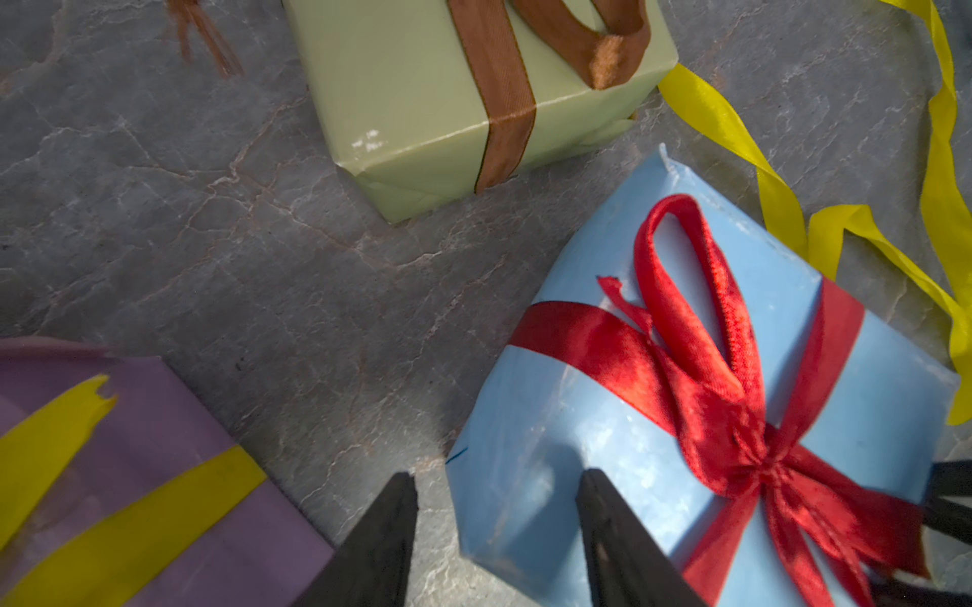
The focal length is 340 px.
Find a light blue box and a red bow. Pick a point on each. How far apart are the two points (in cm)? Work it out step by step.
Light blue box: at (548, 424), depth ≈ 8.9 cm
Red bow: at (703, 397), depth ≈ 9.0 cm
Offset across the image ≈ 4.2 cm
Depth offset = 9.0 - 8.9 = 0.1 cm
Distance = √(offset across the image² + depth offset²) = √(4.2² + 0.1²) = 4.2 cm
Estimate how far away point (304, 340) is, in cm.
16.2
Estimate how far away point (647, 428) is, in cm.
9.2
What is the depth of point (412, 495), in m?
0.092
